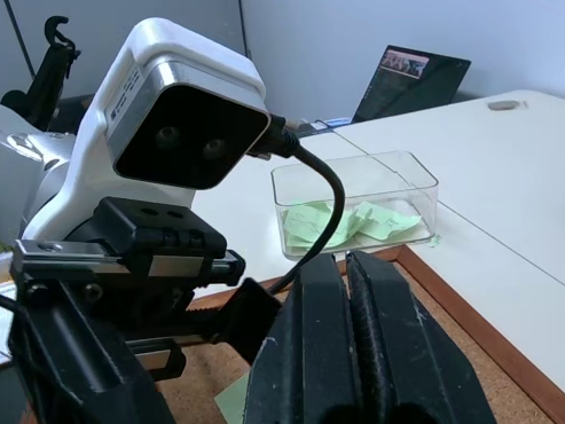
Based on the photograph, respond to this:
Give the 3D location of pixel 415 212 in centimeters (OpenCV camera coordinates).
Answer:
(13.3, 0.1, 44.8)

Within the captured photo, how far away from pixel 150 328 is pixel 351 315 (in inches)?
4.18

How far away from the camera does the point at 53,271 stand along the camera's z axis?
0.12 metres

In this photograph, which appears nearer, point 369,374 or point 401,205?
point 369,374

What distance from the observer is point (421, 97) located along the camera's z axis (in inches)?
40.75

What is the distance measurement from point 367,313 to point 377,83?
4.019ft

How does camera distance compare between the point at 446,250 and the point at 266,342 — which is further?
the point at 446,250

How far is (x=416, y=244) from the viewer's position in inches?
16.67

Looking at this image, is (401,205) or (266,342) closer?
(266,342)

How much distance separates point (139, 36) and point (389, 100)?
1.09 meters

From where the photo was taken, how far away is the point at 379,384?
0.06 meters

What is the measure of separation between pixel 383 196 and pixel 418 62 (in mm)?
751

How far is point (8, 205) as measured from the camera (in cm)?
20.8

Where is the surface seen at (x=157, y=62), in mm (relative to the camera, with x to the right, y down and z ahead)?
(-35, -42, 129)

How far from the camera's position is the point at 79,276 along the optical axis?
13.1cm

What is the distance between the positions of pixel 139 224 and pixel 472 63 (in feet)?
3.26

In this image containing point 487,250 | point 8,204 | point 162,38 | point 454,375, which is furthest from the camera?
point 487,250

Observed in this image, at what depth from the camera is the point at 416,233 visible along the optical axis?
437 mm

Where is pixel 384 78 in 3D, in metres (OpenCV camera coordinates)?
(0.269, -0.351, 1.190)

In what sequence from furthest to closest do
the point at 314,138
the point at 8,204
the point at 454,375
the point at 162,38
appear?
1. the point at 314,138
2. the point at 8,204
3. the point at 162,38
4. the point at 454,375

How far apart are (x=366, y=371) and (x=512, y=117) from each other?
0.77 meters

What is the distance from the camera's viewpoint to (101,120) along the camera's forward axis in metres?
0.14

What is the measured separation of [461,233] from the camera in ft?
1.42
